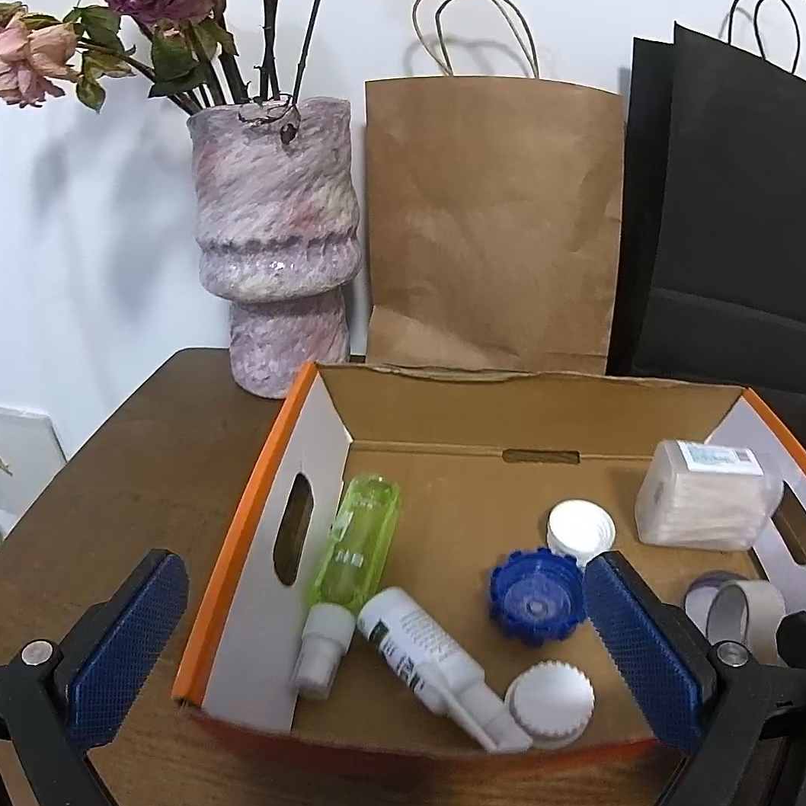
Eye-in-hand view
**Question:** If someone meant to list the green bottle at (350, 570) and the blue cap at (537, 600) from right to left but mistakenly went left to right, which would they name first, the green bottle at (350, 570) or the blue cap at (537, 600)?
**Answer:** the green bottle

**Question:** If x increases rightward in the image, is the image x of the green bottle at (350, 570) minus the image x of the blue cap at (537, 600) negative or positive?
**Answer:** negative

